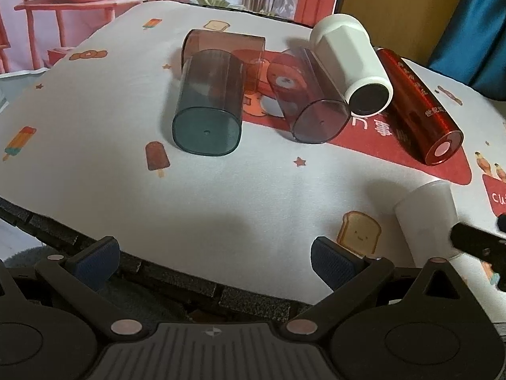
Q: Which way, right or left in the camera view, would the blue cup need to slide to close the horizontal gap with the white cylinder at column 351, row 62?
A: right
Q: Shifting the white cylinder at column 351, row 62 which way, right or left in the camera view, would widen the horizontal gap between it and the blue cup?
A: right
